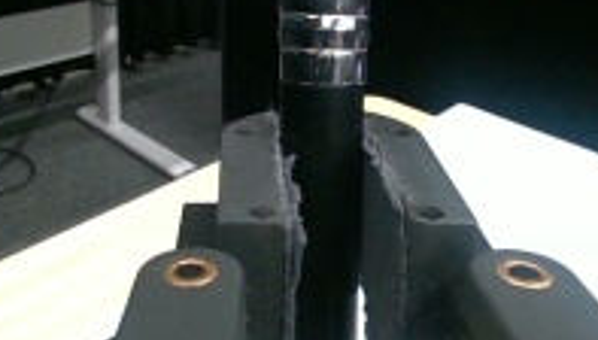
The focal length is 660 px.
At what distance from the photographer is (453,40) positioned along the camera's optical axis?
120.4 centimetres

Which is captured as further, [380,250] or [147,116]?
[147,116]

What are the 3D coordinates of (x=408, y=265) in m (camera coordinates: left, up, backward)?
(-0.013, -0.011, -0.078)

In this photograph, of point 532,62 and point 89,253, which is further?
point 532,62

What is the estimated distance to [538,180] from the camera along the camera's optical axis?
0.51 m

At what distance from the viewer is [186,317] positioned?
6.3 cm

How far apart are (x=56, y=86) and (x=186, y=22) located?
53.1cm

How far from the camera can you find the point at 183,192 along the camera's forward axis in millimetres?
491

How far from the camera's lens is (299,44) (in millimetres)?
91

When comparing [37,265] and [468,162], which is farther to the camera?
[468,162]

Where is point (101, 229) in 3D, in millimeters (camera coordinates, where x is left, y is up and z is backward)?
(135, -40, -446)

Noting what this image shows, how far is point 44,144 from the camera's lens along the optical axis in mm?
1829

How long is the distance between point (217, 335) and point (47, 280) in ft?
1.22

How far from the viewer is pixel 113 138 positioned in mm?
1852

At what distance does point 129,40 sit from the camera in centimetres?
221.4

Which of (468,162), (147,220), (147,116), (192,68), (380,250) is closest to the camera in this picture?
(380,250)

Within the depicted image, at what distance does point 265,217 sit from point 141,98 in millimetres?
2095

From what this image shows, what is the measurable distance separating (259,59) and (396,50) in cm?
37.6

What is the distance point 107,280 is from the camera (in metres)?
0.40

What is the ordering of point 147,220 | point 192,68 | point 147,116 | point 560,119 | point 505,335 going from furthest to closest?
point 192,68 > point 147,116 > point 560,119 > point 147,220 > point 505,335

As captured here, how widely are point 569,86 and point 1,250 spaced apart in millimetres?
1187

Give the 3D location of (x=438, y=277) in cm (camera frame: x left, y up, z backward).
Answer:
(-1.6, -1.2, -7.9)

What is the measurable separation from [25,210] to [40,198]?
0.182 ft
